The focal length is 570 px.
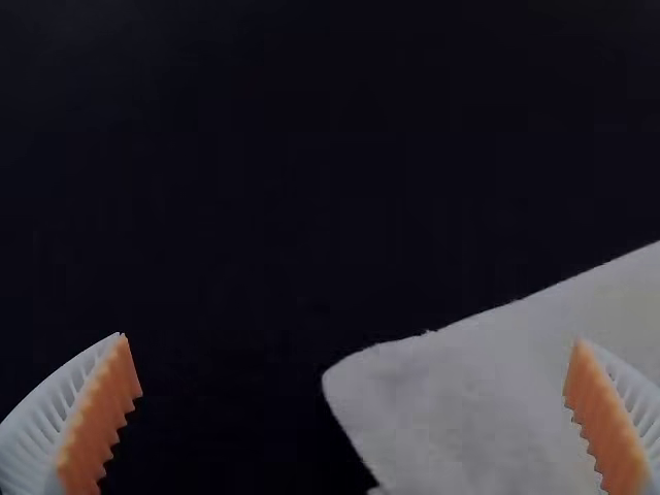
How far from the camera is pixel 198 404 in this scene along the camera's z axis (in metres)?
0.205

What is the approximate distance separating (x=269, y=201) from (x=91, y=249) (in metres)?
0.090

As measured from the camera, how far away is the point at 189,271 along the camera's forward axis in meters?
0.239

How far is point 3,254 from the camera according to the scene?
0.234 metres

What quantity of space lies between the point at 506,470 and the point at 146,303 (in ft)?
0.530

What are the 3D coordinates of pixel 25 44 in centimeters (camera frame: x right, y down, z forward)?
(-26.0, -16.7, 34.1)

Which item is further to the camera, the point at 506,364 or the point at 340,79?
the point at 340,79

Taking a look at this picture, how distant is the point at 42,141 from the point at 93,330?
13.7 cm

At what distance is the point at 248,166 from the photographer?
27.8cm

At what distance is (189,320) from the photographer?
22.6 cm

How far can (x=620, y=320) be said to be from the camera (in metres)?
0.234

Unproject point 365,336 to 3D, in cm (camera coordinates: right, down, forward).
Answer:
(0.4, 3.2, 22.9)

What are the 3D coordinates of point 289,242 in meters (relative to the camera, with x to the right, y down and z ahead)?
(-0.030, -0.007, 0.253)

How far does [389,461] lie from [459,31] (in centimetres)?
30.4

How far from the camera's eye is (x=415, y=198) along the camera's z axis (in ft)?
0.901

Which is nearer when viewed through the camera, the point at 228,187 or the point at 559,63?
the point at 228,187

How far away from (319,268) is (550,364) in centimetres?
10.7

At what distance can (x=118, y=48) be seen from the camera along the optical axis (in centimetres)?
33.6

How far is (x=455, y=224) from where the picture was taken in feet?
0.876

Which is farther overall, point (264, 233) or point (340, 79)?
point (340, 79)

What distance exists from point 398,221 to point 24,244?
0.616 feet
